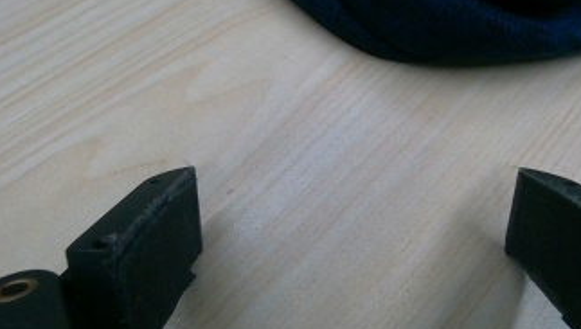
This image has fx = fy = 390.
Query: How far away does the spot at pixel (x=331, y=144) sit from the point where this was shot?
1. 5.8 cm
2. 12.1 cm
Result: 2. 12.1 cm
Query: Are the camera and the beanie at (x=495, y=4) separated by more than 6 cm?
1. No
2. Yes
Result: 2. Yes
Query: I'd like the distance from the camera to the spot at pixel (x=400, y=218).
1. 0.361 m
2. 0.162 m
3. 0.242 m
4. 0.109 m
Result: 4. 0.109 m
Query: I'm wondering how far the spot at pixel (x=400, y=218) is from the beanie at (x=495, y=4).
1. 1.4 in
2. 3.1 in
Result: 2. 3.1 in
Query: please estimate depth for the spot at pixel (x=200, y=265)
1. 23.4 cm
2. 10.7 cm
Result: 2. 10.7 cm
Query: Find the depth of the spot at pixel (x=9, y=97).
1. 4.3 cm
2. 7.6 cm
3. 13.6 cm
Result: 3. 13.6 cm
